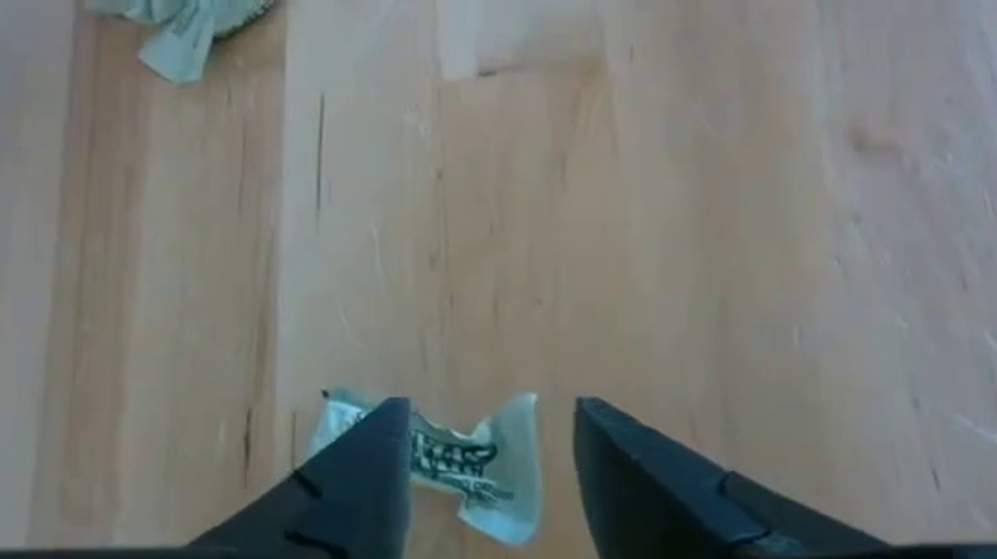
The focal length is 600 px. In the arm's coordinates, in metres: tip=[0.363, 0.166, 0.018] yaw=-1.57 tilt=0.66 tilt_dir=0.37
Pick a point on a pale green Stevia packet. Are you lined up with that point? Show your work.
Pale green Stevia packet: at (479, 466)
Where the gripper would land if lowered vertically: (529, 438)
Offset right in the image ≈ -0.011 m
Offset up in the image ≈ -0.007 m
Image right, in the arm's axes = (cos(yaw), sin(yaw)) = (cos(-1.57), sin(-1.57)) = (0.001, -1.000)
Image up, in the arm's axes = (-sin(yaw), cos(yaw)) = (1.000, 0.001)
Move = offset right × image right + offset up × image up = -0.011 × (0.001, -1.000) + (-0.007) × (1.000, 0.001) = (-0.007, 0.011) m
Target = tip + move = (0.363, 0.166) + (-0.007, 0.011) = (0.356, 0.177) m
Length of the move = √((-0.007)² + 0.011²) = 0.013 m
Lined up (within 0.02 m)? 0.013 < 0.02, so yes
